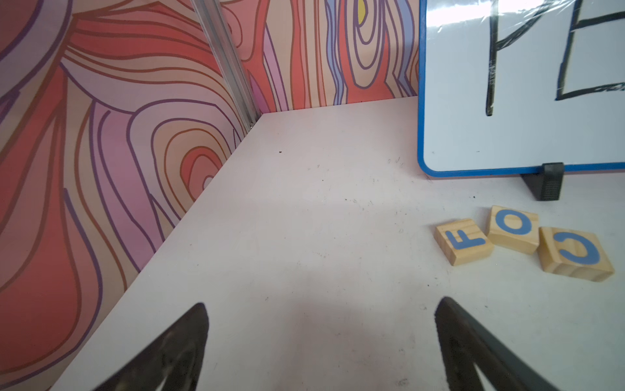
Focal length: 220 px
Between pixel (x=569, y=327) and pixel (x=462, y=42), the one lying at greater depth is pixel (x=462, y=42).
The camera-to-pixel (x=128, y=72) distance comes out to 0.290 meters.
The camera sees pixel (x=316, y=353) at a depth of 0.156 meters.
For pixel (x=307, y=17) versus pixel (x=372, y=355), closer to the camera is pixel (x=372, y=355).
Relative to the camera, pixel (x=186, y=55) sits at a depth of 0.372 meters.
